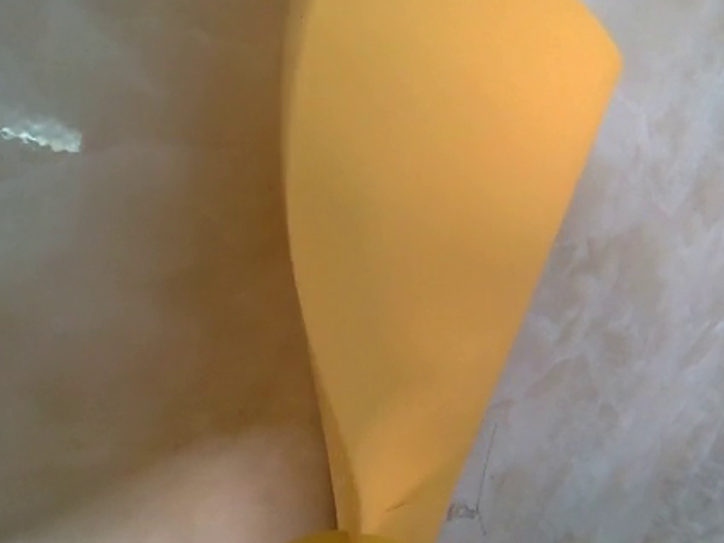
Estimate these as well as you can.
For this image, determine the depth of the sheet near (432, 214).
11.9 cm
Which is further into the scene, point (581, 28) or point (402, 91)?
point (581, 28)
What's the distance from my viewpoint to point (554, 214)?
14.4 cm
depth of point (595, 356)
19.2 cm
